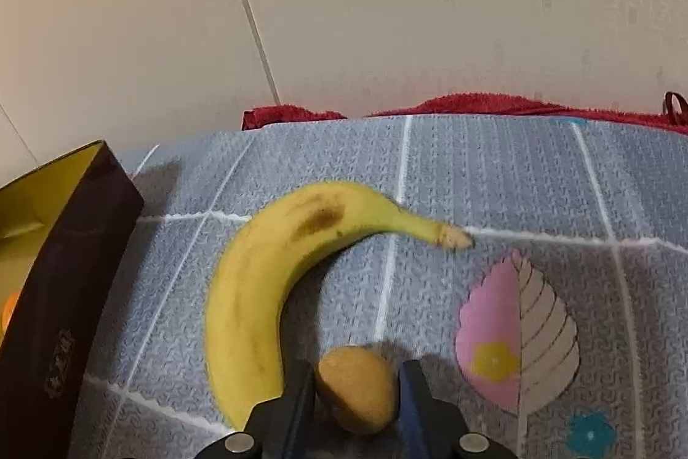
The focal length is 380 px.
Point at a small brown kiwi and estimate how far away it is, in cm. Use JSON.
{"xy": [357, 395], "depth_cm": 10.7}
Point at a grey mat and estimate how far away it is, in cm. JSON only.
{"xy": [640, 333], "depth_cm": 11.9}
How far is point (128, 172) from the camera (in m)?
0.258
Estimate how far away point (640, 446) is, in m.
0.094
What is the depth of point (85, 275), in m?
0.164
